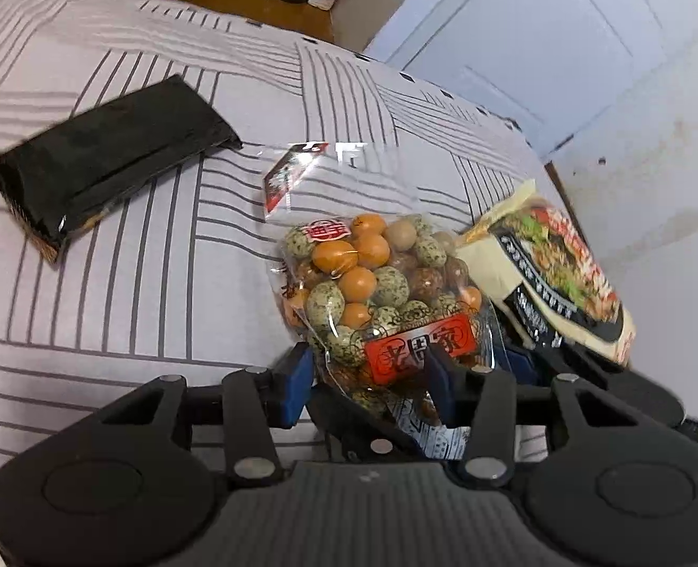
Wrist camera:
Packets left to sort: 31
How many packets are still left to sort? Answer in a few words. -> 31 packets
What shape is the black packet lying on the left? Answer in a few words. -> Roughly rectangular
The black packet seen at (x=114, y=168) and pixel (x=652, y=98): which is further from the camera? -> Pixel (x=652, y=98)
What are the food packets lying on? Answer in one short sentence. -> The food packets are lying on a white cloth with dark lines.
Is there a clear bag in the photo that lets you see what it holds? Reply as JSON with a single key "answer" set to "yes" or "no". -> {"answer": "yes"}
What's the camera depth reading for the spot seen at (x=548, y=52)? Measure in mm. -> ~1023 mm
